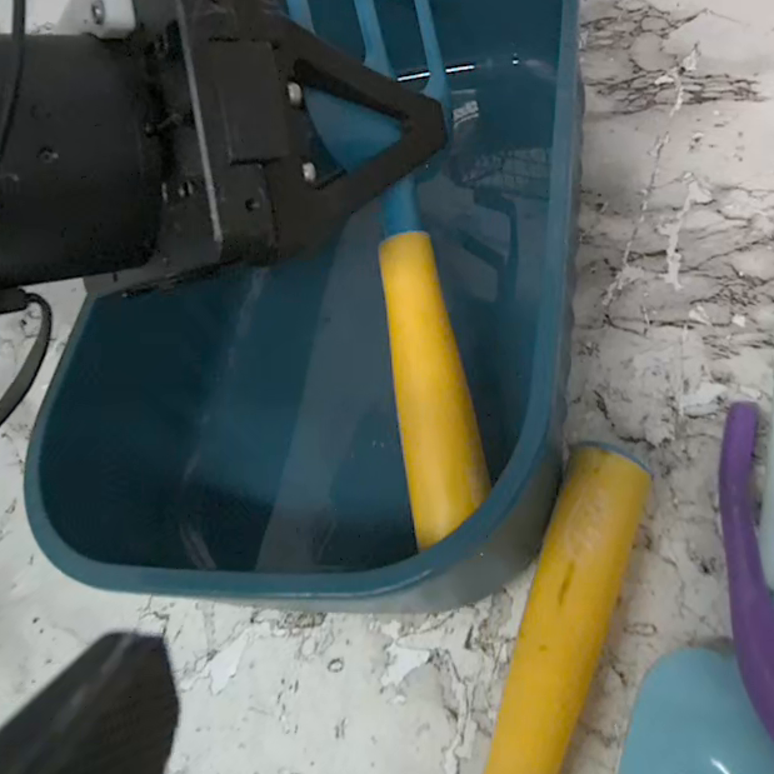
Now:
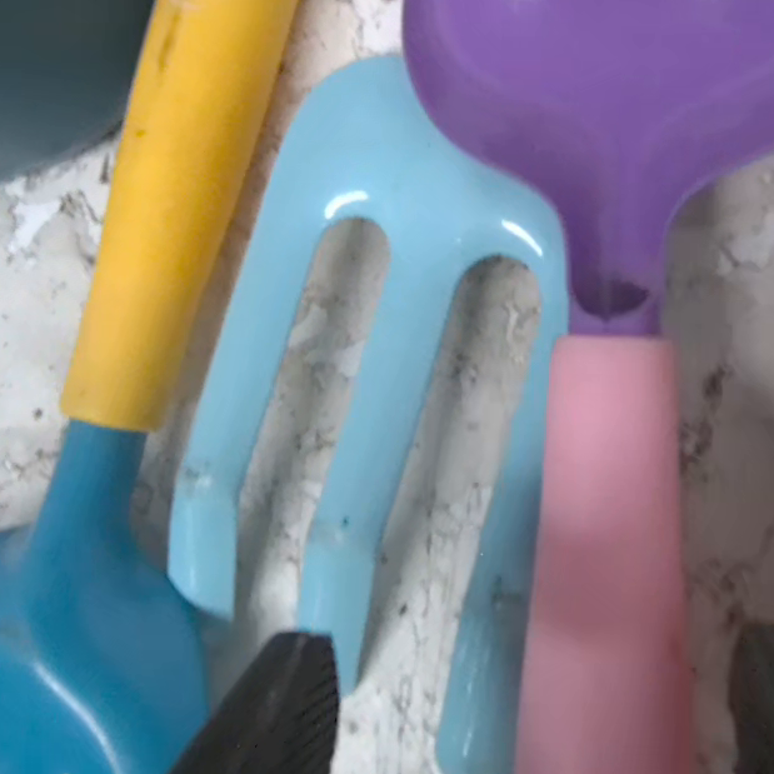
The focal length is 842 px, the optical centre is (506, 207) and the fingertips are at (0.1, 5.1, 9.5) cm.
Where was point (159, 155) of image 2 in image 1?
[554, 668]
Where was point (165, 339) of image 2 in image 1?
out of view
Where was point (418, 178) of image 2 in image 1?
[744, 755]
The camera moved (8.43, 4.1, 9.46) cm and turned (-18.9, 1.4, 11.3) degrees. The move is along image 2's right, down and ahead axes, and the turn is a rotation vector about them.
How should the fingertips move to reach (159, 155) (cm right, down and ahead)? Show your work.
In image 1: (554, 668)
Lens distortion: small
Corrected for the turn = (554, 668) rotated by (18.9, -1.4, -11.3) degrees = (583, 340)
Disparity in x = 583 - 159 = 424 px
Pixels from centre = 583 - 506 = 77 px
Depth = (focal length * move right - pixels from centre * move ahead) / disparity = (842 * 8.43 - 77 * 9.46) / 424 = (7098.06 - 728.42) / 424 = 6369.64 / 424 = 15.0 cm
Right of the camera = (x - centre x) * depth / focal length = (159 - 506) * 15.0 / 842 = -6.2 cm
Down from the camera = (y - centre y) * depth / focal length = (155 - 207) * 15.0 / 842 = -0.9 cm
Offset = (right, down, depth) - fingertips = (-6.2, -0.9, 15.0) - (0.1, 5.1, 9.5) = (-6.3, -6.0, 5.5) cm
If I closed now, would that point be between the fingertips? no
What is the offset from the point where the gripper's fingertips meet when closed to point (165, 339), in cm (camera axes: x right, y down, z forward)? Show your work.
In image 1: out of view, so can't triangulate
Depth ≈ 14.3 cm
Right of the camera = (x - centre x) * depth / focal length = (165 - 506) * 14.3 / 842 = -5.8 cm
Down from the camera = (y - centre y) * depth / focal length = (339 - 207) * 14.3 / 842 = 2.2 cm
Offset = (right, down, depth) - fingertips = (-5.8, 2.2, 14.3) - (0.1, 5.1, 9.5) = (-5.9, -2.9, 4.8) cm
If I closed now, would that point be between the fingertips? no
